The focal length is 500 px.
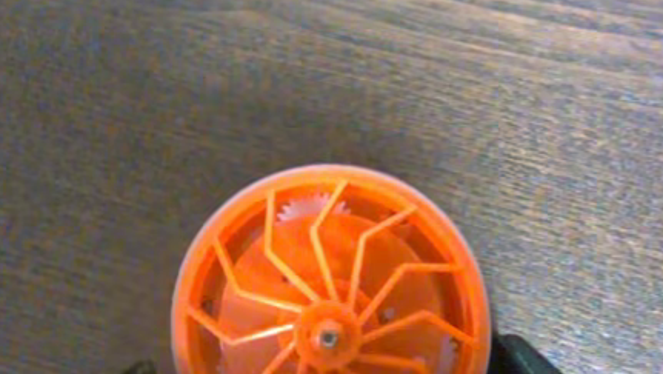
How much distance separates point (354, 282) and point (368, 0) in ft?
0.209

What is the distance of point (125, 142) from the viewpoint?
0.349 feet

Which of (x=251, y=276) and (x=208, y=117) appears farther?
(x=208, y=117)

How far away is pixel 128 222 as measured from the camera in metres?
0.104

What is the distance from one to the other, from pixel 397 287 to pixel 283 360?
22 mm

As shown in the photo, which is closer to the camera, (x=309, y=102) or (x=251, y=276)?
(x=251, y=276)

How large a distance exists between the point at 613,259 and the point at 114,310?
0.339 feet

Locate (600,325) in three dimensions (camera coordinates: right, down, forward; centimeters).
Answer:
(5.4, 2.8, 10.2)

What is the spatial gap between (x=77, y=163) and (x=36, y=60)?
26 mm

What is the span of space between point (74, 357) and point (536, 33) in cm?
12.0

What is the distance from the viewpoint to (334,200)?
0.279ft

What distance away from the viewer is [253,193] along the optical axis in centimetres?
8.4

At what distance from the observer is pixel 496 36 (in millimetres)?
110

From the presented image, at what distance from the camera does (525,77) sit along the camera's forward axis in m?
0.109

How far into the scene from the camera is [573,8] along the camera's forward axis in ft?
0.363

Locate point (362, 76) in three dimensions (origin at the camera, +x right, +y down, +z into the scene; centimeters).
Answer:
(0.6, -2.4, 10.8)

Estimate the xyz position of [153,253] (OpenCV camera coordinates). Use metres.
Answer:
(-0.038, 0.014, 0.103)

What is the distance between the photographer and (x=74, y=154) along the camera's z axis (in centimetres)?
10.6

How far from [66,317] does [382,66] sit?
0.086 m

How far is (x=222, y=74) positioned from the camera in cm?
10.8
